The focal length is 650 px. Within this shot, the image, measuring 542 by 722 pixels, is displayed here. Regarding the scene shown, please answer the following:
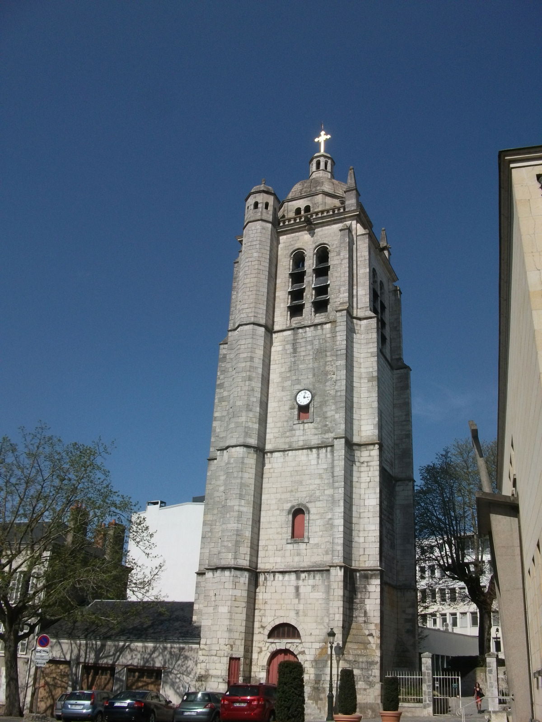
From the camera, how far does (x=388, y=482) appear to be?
99.8 ft

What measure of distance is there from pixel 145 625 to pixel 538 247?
2506 cm

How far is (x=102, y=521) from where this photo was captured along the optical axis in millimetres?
26734

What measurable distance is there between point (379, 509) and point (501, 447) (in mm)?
5630

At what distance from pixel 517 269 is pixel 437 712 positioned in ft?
56.6

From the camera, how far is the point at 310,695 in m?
24.1

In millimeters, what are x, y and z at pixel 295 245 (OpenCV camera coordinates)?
(1284, -6131, 34750)

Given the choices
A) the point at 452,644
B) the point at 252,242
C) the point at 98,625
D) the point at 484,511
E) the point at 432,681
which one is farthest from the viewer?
the point at 452,644

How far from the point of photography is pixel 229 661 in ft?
80.8

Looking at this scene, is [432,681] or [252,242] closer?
[432,681]

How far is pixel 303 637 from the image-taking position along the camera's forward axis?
2539 centimetres

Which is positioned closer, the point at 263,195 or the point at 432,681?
the point at 432,681

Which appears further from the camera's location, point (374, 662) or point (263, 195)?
point (263, 195)

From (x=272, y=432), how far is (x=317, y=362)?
12.8 feet

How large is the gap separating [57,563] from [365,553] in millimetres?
12026

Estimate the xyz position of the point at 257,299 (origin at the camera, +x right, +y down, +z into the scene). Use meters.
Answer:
(-0.66, -3.01, 32.16)

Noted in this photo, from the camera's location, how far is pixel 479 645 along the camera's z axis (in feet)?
112

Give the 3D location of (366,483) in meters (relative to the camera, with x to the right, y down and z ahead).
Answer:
(4.03, 5.18, 27.62)

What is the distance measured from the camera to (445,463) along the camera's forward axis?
1538 inches

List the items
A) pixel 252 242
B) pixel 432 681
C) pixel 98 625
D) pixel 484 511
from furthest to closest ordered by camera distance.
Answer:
1. pixel 252 242
2. pixel 98 625
3. pixel 432 681
4. pixel 484 511

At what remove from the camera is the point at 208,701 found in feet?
64.2

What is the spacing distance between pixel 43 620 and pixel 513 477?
22.9 m

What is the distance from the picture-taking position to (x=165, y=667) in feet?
87.7
